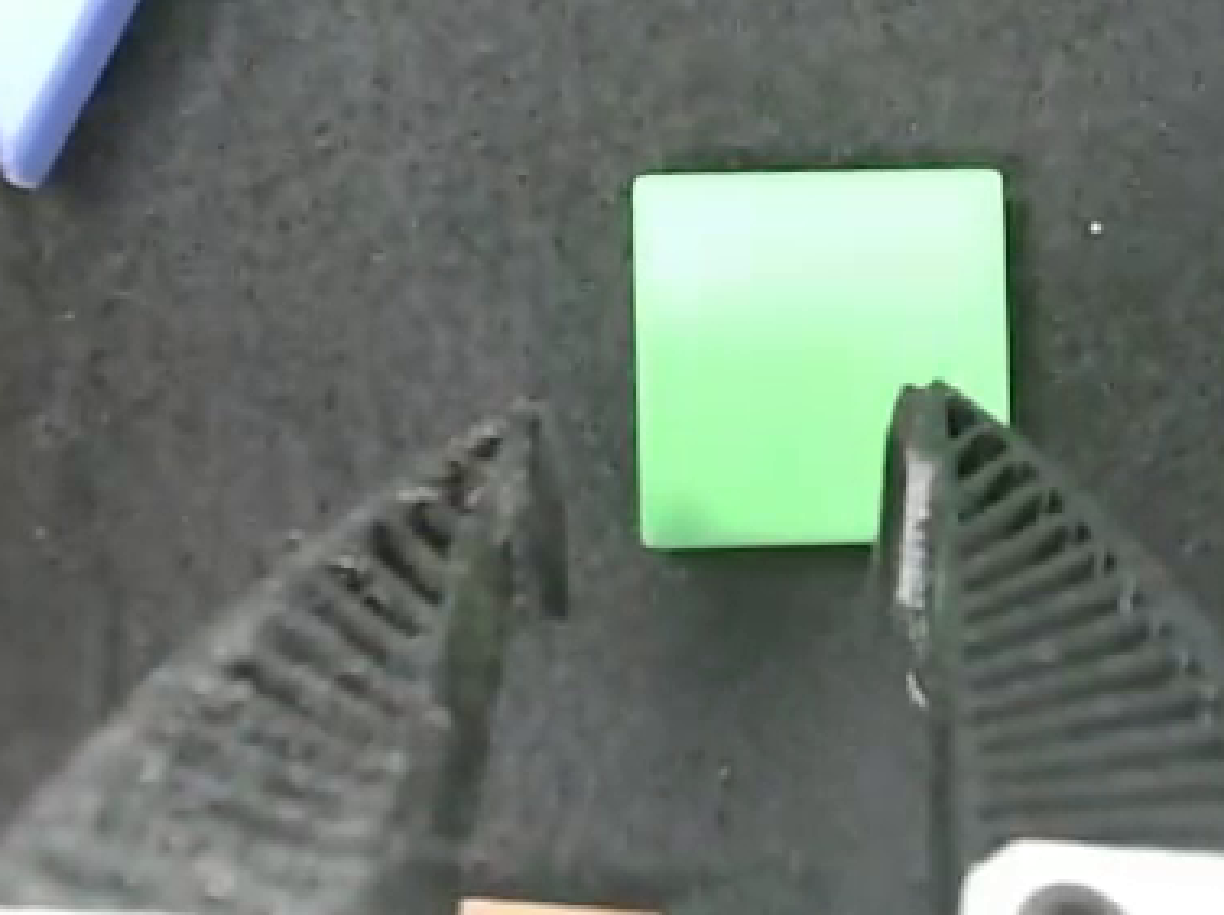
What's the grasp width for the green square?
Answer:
To grasp the green square, the gripper must open about 3.5 cm.
